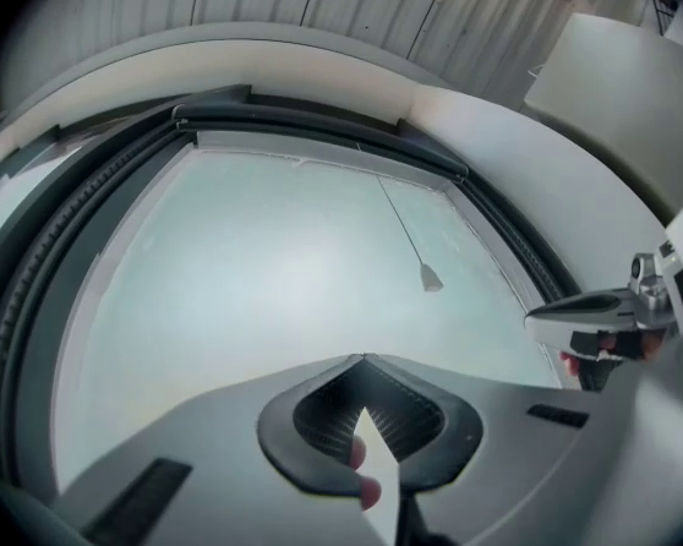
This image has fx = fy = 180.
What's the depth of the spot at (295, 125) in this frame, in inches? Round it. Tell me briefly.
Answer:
The distance from the camera to the spot at (295, 125) is 14 in.
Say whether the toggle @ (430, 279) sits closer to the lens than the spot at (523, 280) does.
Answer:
yes
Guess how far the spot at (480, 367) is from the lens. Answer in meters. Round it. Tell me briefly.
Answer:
From the viewpoint of this photo, the spot at (480, 367) is 0.19 m away.
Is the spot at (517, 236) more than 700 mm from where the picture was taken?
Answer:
no
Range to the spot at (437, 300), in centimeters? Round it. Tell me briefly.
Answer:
The spot at (437, 300) has a depth from the camera of 24 cm.
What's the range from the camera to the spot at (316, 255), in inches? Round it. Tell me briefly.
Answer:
The distance between the lens and the spot at (316, 255) is 10 in.
